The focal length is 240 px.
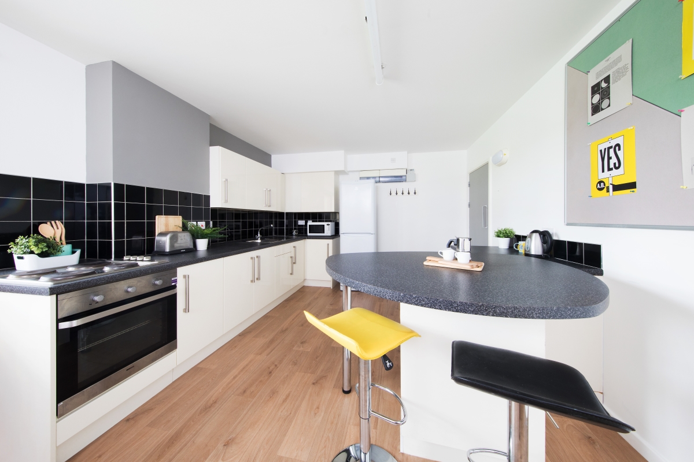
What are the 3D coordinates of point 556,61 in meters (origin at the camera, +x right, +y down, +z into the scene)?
(1.62, -1.31, 1.85)

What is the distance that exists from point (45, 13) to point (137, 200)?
3.79 ft

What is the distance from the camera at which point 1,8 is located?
136 centimetres

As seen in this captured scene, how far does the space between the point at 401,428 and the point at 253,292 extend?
1983 millimetres

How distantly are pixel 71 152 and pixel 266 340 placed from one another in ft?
6.99

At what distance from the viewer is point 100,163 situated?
1791 millimetres

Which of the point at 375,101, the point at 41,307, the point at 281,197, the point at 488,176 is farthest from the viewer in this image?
the point at 281,197

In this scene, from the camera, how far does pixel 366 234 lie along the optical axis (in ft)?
13.8

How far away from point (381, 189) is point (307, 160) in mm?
1498

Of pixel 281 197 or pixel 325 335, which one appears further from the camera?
pixel 281 197

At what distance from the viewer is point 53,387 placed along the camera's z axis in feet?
3.62

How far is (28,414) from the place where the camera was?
3.67ft

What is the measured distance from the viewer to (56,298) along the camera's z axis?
3.61 feet

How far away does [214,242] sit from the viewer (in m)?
2.99

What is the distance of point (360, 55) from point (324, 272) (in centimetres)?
313

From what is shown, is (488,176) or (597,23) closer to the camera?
(597,23)

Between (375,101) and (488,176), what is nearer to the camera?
(375,101)

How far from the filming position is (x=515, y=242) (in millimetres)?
2402

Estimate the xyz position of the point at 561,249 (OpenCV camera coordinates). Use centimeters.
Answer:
(159, 14, 177)

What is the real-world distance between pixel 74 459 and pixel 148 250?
1.33 metres

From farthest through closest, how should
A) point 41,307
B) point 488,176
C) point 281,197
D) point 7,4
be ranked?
1. point 281,197
2. point 488,176
3. point 7,4
4. point 41,307

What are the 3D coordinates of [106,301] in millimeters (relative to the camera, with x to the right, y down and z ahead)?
(-1289, 377, 1288)

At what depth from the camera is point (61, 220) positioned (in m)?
1.68
